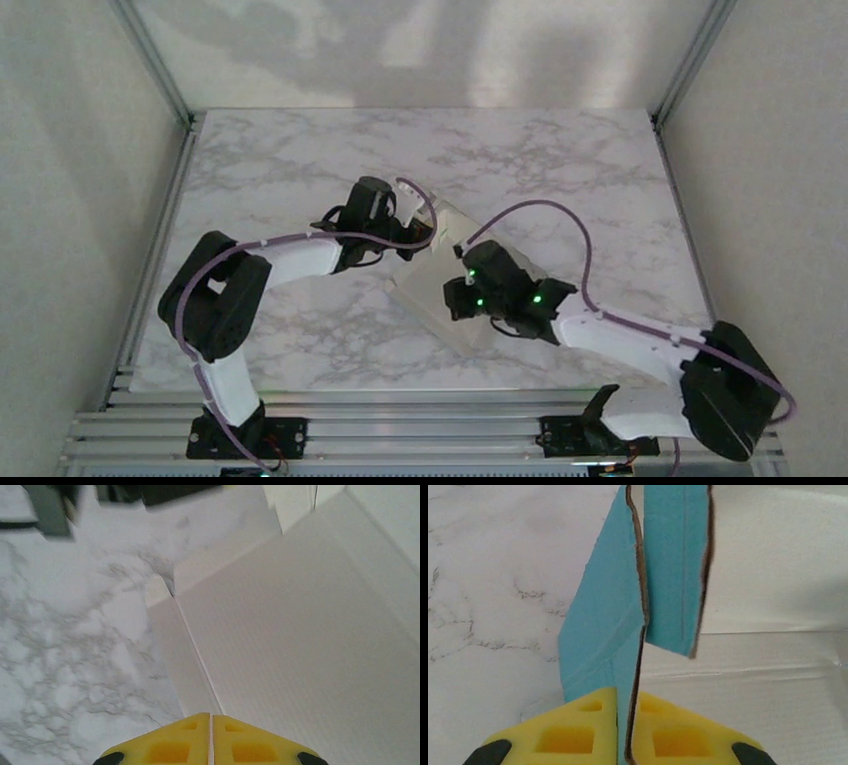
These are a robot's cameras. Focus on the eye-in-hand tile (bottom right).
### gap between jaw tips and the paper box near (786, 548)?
approx 0.105 metres

